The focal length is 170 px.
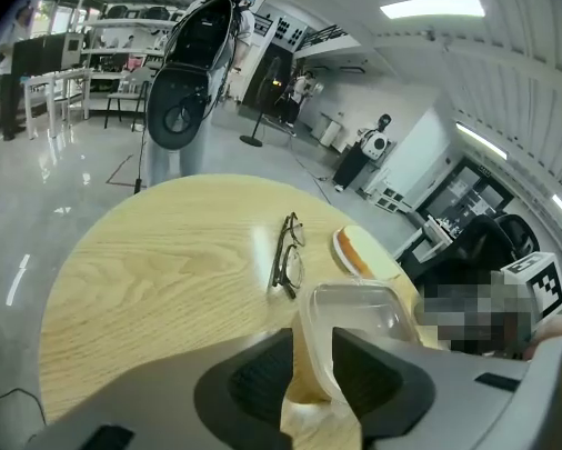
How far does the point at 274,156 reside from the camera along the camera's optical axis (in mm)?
2775

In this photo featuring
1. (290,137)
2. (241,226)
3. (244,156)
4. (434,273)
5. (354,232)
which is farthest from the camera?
(290,137)

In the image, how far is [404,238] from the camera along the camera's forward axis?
2797mm

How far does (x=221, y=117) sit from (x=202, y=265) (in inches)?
134.71

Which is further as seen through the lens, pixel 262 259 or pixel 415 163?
pixel 415 163

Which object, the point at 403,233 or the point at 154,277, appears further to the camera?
the point at 403,233

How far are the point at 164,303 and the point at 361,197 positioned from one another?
3670 millimetres

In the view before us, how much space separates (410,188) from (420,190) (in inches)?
20.44

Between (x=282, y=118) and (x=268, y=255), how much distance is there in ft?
17.62

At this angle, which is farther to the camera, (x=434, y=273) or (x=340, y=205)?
(x=340, y=205)

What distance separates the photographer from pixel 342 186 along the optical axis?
113.85 inches

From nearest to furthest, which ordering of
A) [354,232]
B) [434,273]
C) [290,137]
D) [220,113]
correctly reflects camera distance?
[354,232]
[434,273]
[220,113]
[290,137]

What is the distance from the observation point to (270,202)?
321 millimetres

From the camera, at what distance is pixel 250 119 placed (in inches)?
116.09

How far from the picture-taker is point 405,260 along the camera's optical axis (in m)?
1.01

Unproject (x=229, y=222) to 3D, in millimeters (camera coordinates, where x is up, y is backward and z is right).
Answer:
(4, -245, -75)

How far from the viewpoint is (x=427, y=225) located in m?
1.39

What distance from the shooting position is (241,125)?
2.94m

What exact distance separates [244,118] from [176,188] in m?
3.28

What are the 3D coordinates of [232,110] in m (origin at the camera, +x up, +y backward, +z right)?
(2.266, -3.069, -1.006)

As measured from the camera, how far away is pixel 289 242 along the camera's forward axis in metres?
0.26

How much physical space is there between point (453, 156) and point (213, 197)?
5.58 m

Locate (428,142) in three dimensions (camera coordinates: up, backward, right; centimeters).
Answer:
(190.6, -264.1, 304.9)
